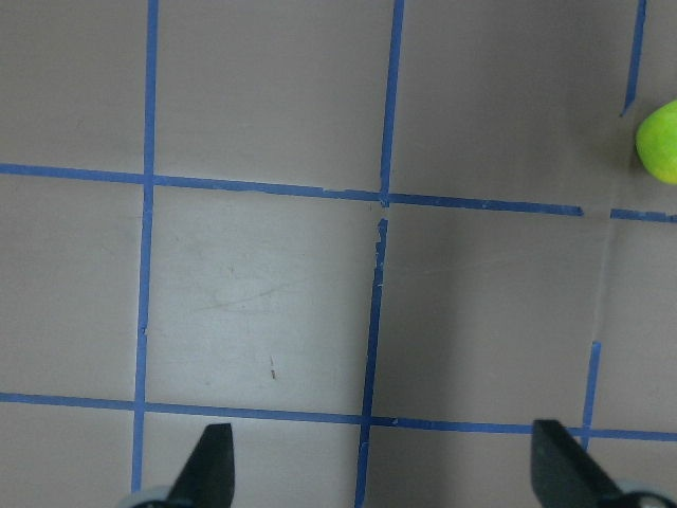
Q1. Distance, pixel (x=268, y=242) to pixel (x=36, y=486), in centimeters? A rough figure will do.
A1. around 36 cm

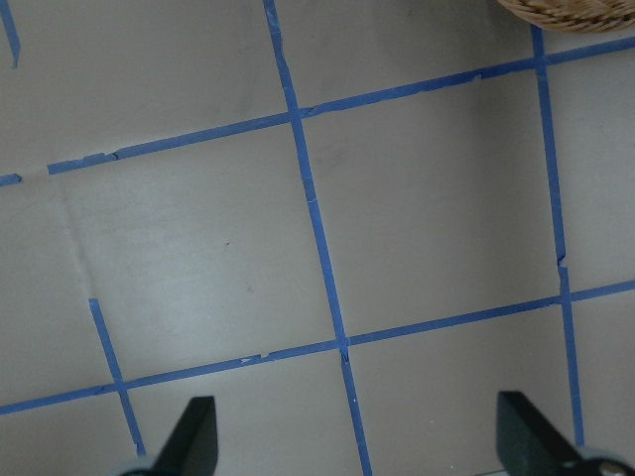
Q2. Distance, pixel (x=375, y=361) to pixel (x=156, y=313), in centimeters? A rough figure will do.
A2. around 24 cm

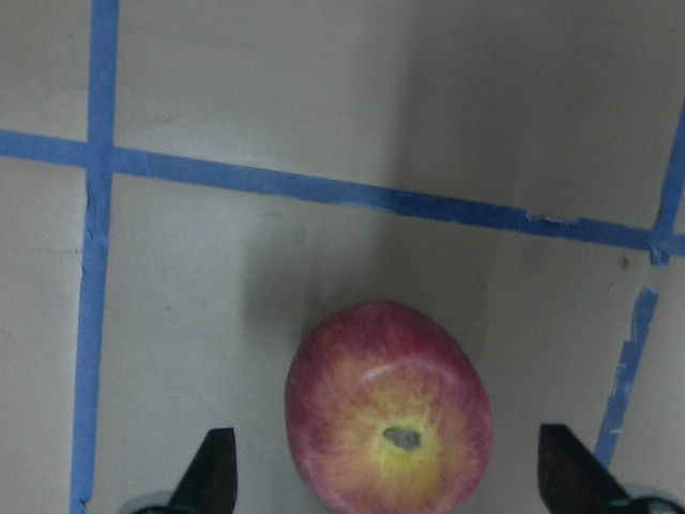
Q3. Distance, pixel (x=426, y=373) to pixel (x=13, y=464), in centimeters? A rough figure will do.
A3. around 19 cm

